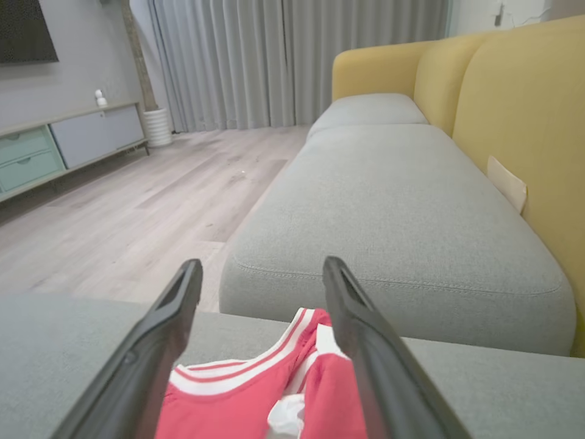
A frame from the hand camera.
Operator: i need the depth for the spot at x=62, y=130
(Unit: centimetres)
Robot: 194.2 centimetres
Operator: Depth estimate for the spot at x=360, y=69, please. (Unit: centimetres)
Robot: 246.1 centimetres
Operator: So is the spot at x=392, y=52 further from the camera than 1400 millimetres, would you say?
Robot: yes
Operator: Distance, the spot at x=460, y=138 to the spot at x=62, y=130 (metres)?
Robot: 2.348 metres
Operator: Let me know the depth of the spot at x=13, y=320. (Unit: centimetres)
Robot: 36.4 centimetres
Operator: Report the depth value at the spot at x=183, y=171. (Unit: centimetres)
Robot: 226.2 centimetres
